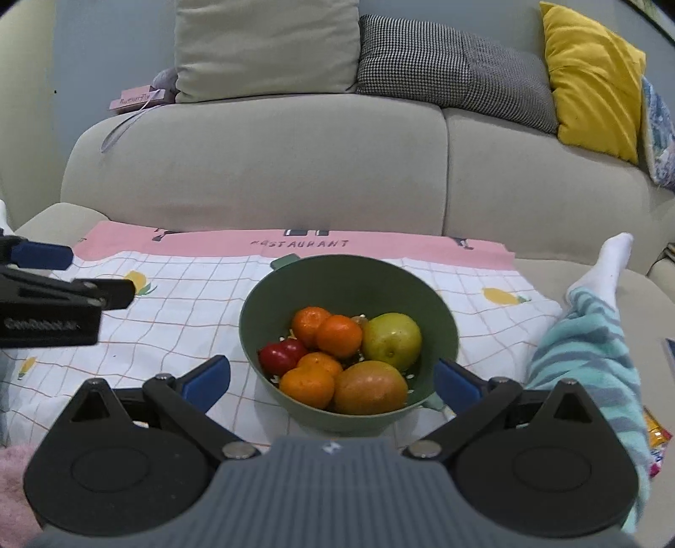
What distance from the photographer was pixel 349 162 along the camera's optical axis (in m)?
0.577

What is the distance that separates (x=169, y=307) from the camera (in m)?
0.390

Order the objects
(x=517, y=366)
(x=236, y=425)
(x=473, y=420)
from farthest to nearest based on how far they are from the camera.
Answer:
(x=517, y=366) → (x=236, y=425) → (x=473, y=420)

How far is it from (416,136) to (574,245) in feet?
1.492

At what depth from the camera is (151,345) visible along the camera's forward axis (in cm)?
32.9

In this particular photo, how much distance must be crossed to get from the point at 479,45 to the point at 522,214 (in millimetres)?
404

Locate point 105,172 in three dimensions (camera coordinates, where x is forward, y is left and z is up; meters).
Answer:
(0.582, 0.556, 0.271)

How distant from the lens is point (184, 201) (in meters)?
0.600

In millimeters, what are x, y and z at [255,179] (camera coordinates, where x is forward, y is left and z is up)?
(586, 157, 205)

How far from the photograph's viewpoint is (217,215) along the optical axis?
0.606 meters

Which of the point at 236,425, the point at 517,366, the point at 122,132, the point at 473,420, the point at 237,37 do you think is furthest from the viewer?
the point at 122,132

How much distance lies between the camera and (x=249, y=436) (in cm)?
25.2

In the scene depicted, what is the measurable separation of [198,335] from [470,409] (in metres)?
0.345

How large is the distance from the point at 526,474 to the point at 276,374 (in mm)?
265

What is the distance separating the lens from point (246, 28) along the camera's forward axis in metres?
0.495

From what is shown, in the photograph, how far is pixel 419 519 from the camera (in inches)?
1.47

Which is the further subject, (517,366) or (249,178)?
(249,178)

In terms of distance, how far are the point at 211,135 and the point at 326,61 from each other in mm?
289

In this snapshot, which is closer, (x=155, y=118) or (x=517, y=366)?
(x=517, y=366)

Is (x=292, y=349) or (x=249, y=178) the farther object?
(x=249, y=178)

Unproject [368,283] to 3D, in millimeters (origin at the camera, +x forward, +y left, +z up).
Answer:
(363, -38, 0)

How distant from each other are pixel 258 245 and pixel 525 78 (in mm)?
700

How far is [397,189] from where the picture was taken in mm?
587
